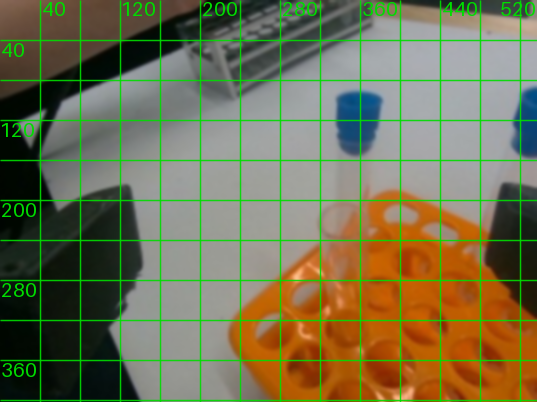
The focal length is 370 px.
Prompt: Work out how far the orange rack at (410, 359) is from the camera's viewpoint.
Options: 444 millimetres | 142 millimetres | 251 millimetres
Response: 142 millimetres

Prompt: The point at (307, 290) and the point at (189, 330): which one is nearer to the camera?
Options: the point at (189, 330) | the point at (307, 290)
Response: the point at (307, 290)

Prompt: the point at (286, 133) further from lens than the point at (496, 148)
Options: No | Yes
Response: Yes

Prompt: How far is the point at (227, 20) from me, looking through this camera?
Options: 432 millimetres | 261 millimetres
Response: 432 millimetres

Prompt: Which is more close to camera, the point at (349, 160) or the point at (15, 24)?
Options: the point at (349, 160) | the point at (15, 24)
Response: the point at (349, 160)

